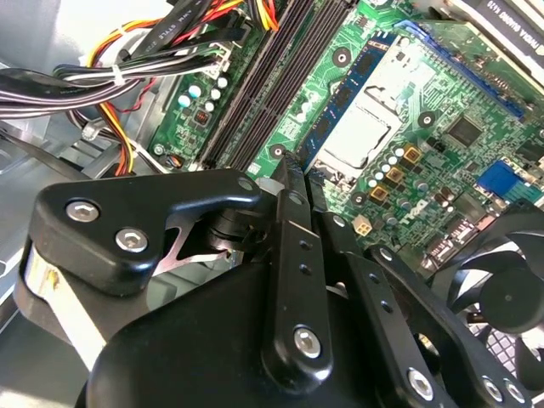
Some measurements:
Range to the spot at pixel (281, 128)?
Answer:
23.4 centimeters
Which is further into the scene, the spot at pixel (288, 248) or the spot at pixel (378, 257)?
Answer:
the spot at pixel (378, 257)
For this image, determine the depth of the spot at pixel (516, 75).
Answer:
15.4 centimeters
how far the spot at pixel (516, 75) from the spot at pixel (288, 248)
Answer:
14.5 centimeters
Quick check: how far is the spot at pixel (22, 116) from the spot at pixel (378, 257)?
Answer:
16.6 centimeters
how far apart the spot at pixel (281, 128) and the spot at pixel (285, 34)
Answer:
6.0 centimeters
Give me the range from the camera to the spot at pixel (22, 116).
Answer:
15.3 centimeters
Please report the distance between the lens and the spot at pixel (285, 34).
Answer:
19.9 centimeters
